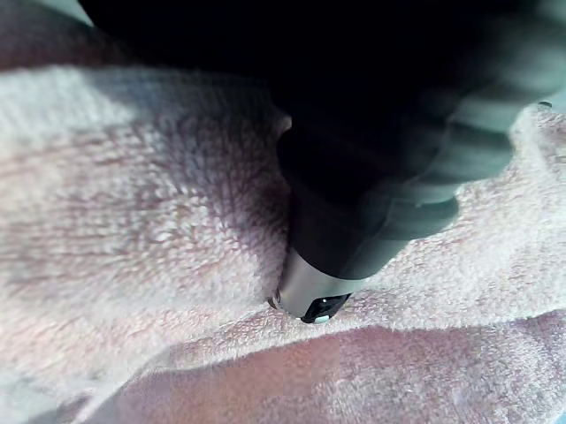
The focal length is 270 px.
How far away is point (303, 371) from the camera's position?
4.76 inches

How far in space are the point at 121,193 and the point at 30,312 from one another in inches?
1.85

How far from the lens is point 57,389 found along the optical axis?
96 mm

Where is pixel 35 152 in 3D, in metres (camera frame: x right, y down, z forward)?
(-0.067, -0.018, 0.070)

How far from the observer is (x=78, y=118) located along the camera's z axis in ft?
0.234

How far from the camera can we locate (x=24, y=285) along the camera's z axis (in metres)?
0.077

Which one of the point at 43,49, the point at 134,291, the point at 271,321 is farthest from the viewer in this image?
the point at 271,321

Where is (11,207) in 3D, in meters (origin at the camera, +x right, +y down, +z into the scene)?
(-0.074, -0.003, 0.070)

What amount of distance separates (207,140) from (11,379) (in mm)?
102

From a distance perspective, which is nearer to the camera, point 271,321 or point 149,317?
point 149,317

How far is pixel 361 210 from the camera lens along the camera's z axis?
6.8 cm

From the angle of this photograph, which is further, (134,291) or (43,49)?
(134,291)

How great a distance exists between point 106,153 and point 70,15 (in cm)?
3.6

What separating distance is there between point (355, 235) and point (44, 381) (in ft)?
0.390

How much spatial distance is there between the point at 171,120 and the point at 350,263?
6.7cm

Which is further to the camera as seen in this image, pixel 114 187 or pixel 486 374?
pixel 486 374

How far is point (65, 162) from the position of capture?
73 millimetres

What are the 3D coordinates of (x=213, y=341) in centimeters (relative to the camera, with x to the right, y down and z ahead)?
(-3.1, 5.0, 11.0)

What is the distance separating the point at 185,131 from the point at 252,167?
0.022 m

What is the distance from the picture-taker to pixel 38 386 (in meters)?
0.092

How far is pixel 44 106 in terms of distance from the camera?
0.068 metres

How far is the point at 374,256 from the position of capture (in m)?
0.077

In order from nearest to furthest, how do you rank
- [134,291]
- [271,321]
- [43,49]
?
[43,49], [134,291], [271,321]
